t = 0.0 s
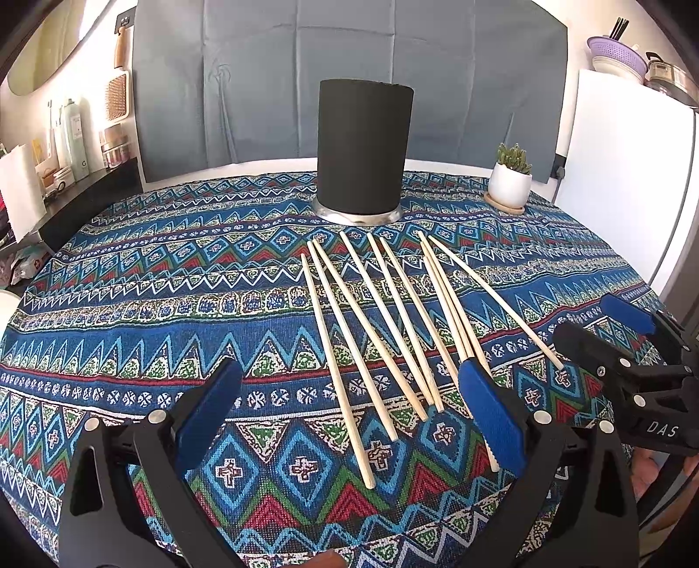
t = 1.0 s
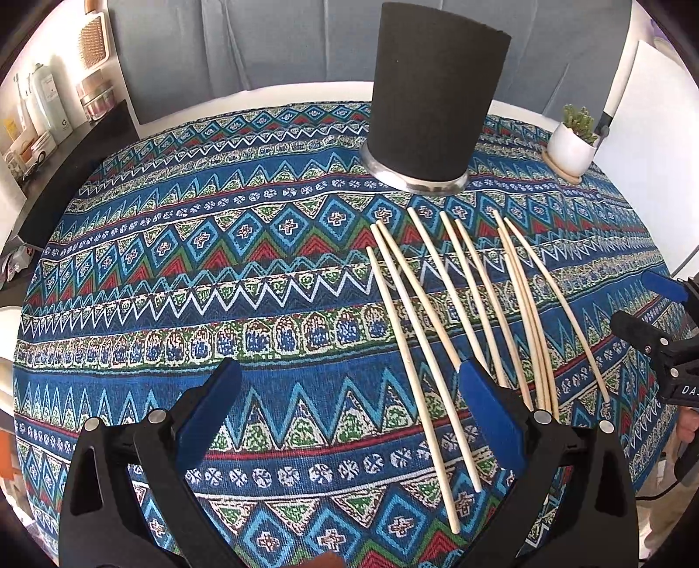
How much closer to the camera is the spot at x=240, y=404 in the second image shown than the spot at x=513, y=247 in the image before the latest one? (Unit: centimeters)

17 cm

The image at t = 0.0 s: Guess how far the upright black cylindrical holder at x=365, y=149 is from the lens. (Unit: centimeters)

26 cm

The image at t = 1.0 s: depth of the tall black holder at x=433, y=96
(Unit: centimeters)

16 cm

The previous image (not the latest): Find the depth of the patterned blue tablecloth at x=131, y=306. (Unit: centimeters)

18 cm

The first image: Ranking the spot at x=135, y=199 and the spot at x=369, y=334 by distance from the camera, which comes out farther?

the spot at x=135, y=199

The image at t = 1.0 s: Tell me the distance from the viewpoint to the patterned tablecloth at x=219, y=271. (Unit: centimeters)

18 cm

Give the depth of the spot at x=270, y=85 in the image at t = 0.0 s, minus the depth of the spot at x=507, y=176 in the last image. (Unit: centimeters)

16 cm

